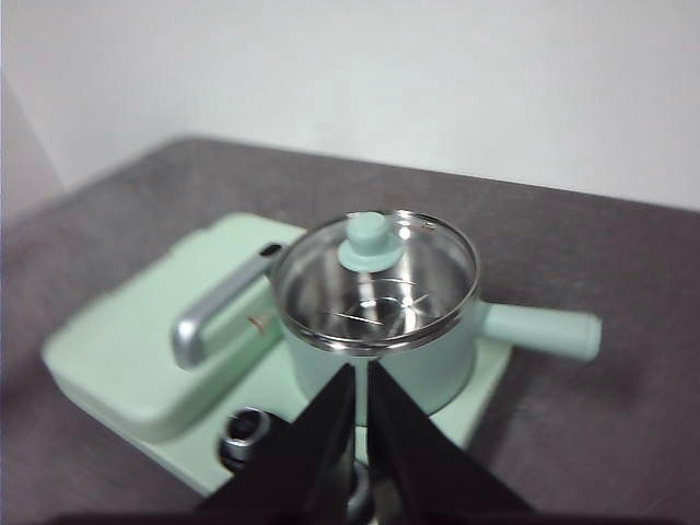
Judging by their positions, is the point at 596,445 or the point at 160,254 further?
the point at 160,254

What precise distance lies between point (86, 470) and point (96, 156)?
1.03 metres

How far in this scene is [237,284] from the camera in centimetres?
40.9

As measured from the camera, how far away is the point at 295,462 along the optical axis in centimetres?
7.8

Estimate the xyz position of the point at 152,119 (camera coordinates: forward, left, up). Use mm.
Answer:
(1071, 446, 305)

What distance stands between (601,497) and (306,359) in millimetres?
236

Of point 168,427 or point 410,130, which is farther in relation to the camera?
point 410,130

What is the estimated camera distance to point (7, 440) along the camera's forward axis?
461 millimetres

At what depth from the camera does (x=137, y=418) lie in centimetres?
36.3

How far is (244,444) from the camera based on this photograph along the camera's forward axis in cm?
34.6

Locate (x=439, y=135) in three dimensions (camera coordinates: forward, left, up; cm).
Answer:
(74.8, -12.2, 19.1)

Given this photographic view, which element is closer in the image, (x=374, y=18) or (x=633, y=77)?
(x=633, y=77)

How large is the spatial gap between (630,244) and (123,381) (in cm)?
54.8

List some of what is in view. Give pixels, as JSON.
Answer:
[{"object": "lid", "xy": [373, 281]}]

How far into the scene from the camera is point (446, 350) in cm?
33.5

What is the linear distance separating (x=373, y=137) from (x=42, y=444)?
607 millimetres

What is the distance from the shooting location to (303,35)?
77.6cm

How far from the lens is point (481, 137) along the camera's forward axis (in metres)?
0.71
